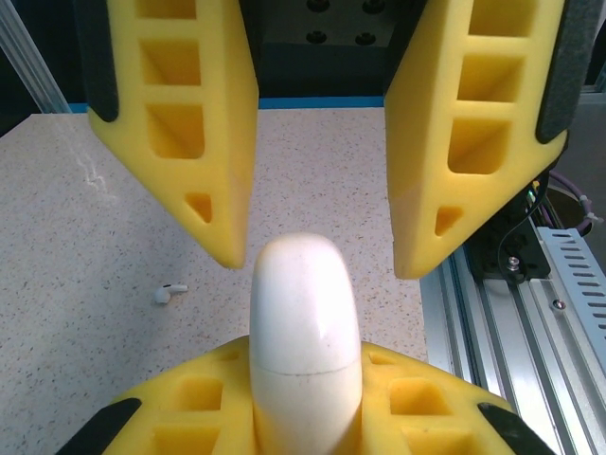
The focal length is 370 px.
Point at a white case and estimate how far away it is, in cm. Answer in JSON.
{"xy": [305, 303], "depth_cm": 6.3}
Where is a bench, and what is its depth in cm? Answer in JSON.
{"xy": [86, 360], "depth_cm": 32.7}
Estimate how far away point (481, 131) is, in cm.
6.9
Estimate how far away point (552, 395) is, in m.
0.27
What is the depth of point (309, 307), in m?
0.06
